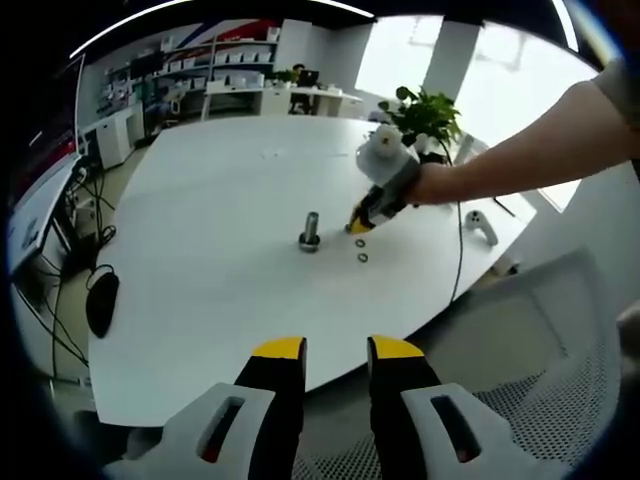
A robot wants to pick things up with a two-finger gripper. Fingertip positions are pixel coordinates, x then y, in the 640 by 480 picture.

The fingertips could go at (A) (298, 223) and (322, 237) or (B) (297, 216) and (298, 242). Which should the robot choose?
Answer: A

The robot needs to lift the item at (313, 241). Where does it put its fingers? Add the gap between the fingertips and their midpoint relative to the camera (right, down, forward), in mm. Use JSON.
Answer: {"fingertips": [[293, 230], [327, 230]], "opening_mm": 56, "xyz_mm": [-38, -23, 337]}

